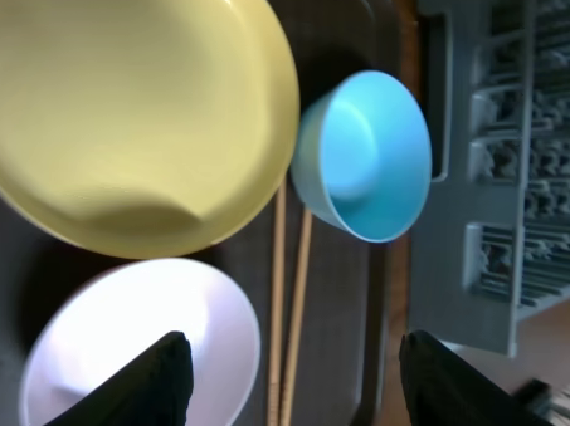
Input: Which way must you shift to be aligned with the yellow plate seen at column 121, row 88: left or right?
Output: Left.
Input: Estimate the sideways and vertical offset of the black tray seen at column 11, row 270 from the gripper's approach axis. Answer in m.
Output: Left: 0.145 m, down: 0.049 m.
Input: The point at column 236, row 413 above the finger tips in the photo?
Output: No.
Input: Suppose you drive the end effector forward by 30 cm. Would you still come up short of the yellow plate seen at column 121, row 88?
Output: No.
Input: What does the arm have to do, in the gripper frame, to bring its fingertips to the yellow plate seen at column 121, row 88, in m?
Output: Left: 0.097 m, up: 0.032 m, forward: 0.166 m.
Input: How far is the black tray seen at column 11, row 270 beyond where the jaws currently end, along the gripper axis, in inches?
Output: ~4.0 in.
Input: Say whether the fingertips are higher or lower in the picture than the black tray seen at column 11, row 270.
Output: Lower.
